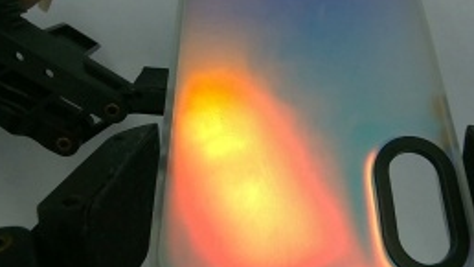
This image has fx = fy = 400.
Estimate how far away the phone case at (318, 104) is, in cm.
8.8
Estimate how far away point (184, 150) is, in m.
0.084
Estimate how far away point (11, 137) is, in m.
0.259
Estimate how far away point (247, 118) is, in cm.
8.7
